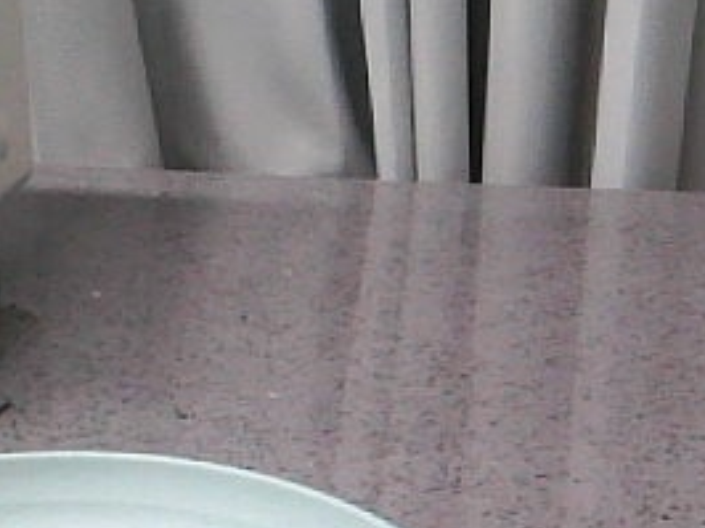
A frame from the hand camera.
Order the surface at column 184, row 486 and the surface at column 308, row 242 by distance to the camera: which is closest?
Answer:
surface at column 184, row 486
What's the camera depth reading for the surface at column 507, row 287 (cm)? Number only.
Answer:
51.9
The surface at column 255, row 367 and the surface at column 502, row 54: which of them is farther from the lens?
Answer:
surface at column 502, row 54
